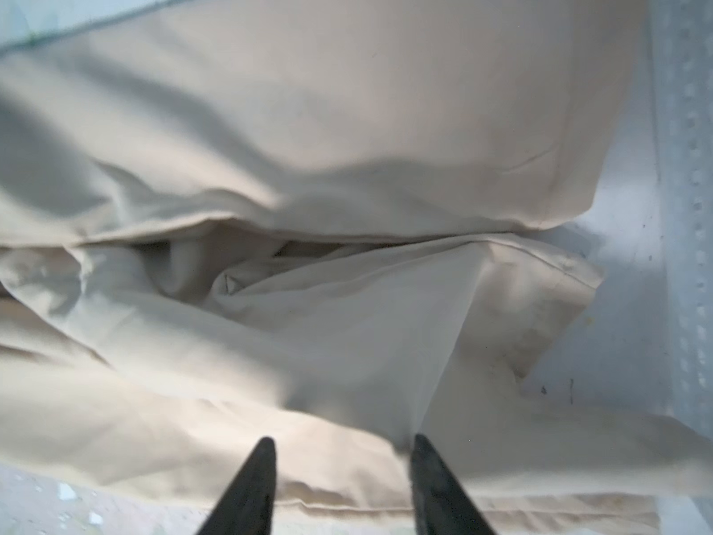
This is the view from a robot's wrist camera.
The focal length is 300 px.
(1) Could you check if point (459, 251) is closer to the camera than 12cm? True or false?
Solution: false
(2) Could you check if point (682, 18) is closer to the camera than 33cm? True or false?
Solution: true
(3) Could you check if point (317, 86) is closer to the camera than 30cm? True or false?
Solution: true
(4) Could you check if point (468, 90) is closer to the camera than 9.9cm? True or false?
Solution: false
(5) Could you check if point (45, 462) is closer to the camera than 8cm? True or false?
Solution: false
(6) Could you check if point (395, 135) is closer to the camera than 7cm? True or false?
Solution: false
